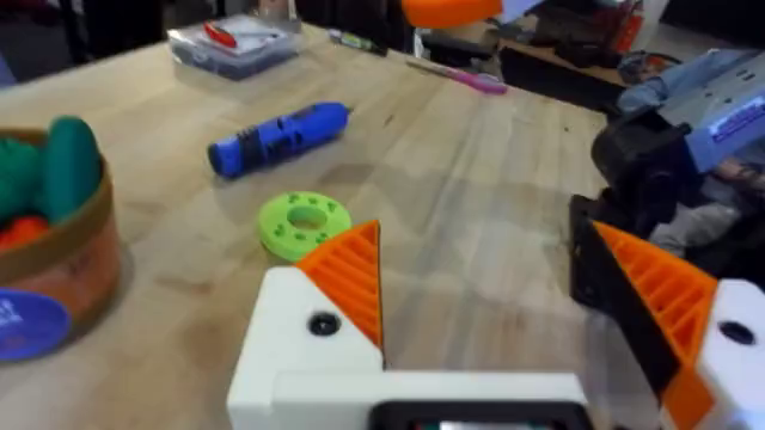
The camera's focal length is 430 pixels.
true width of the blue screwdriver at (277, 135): 1.9 inches.
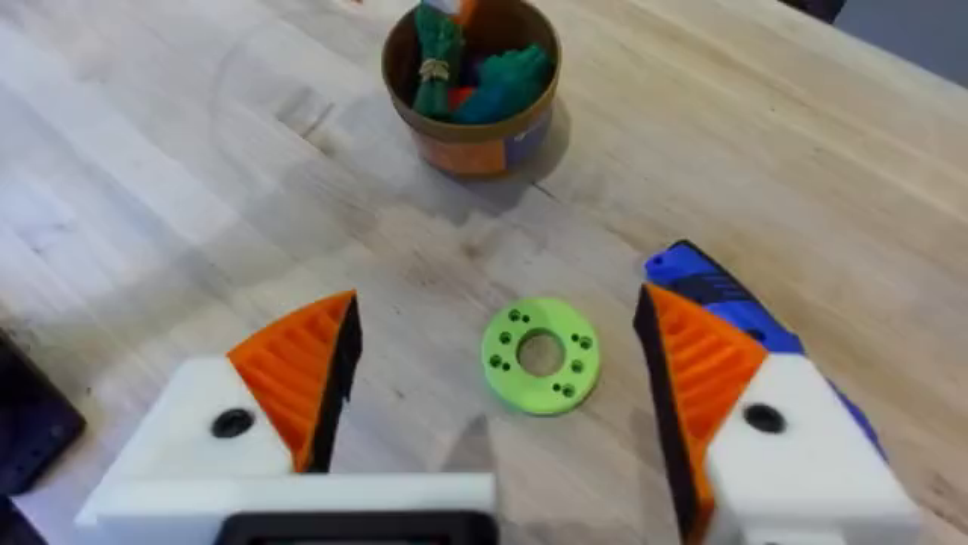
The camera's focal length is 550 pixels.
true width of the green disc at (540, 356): 3.4 inches.
